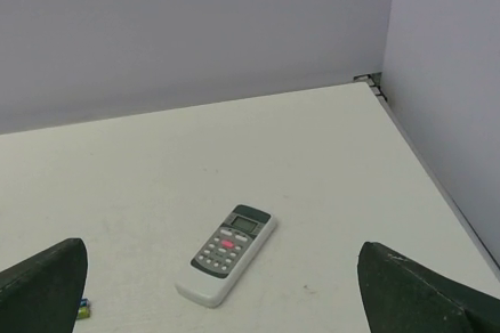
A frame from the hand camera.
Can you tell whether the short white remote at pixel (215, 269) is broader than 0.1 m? no
